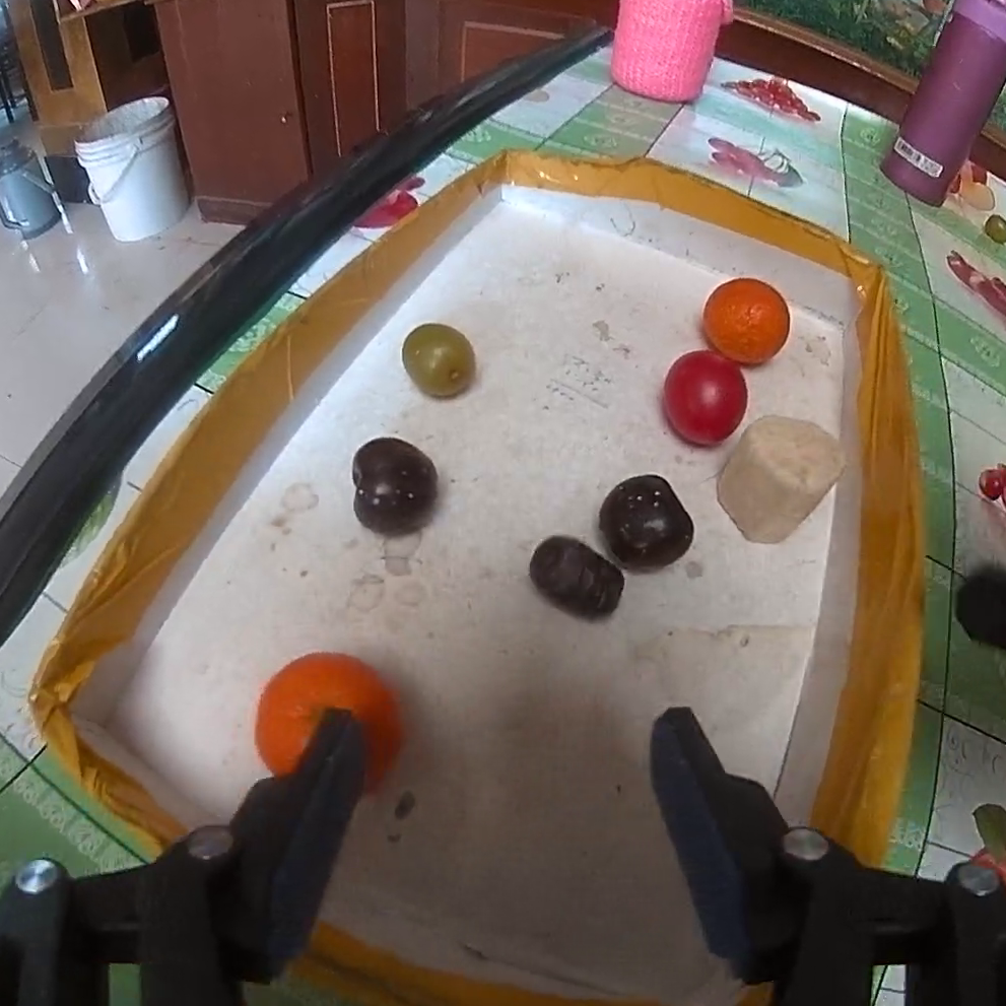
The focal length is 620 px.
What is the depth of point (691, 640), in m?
0.174
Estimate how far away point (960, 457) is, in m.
0.224
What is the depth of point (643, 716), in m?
0.163
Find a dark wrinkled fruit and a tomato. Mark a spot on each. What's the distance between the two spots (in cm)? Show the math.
Dark wrinkled fruit: at (573, 578), depth ≈ 16.6 cm
Tomato: at (702, 399), depth ≈ 19.1 cm
Gap across the image ≈ 7.4 cm
Depth gap = 19.1 - 16.6 = 2.5 cm
Straight-line distance = √(gap across the image² + depth gap²) = √(7.4² + 2.5²) = 7.8 cm
